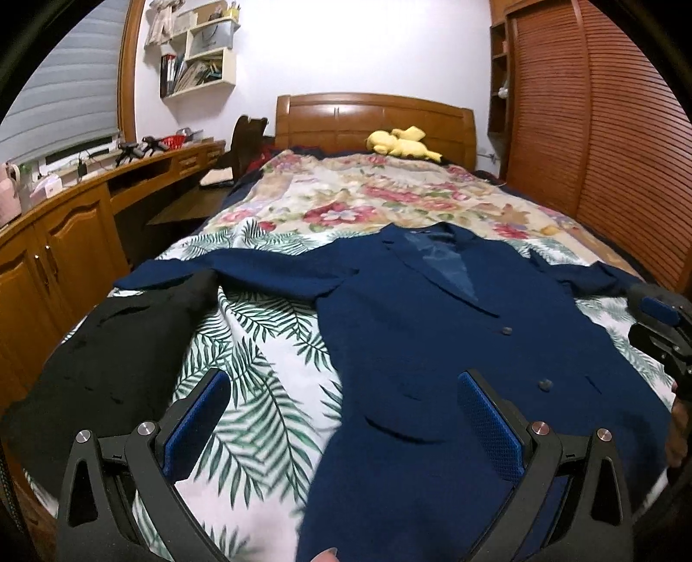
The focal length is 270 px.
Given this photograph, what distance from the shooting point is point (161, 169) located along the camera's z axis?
1.014 meters

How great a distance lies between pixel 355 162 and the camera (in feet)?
4.398

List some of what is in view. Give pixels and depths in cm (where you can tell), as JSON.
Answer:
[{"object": "black garment", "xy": [108, 359]}, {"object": "yellow plush toy", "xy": [402, 143], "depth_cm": 142.7}, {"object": "wooden desk", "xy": [65, 208]}, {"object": "bed", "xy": [389, 199]}, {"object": "navy blue blazer", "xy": [433, 346]}]

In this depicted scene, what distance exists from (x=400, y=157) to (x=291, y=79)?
37.29 inches

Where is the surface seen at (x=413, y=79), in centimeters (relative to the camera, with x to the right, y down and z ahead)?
(42.8, -141.6, 136.1)

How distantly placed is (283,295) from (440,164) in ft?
4.743

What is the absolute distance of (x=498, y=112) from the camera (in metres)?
1.353

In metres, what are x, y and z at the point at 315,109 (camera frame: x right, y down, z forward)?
(-0.221, -1.200, 1.486)

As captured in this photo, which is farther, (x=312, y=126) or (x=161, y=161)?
(x=312, y=126)

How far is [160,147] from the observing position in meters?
1.049

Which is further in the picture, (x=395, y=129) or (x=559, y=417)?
(x=395, y=129)

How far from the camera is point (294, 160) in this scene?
4.367ft

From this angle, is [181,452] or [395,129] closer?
[181,452]

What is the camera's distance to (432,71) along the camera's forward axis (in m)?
1.306

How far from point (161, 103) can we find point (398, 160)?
69.07 inches

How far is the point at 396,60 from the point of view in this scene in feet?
4.253

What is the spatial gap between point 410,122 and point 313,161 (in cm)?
74.1

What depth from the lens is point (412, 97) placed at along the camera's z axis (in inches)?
56.50
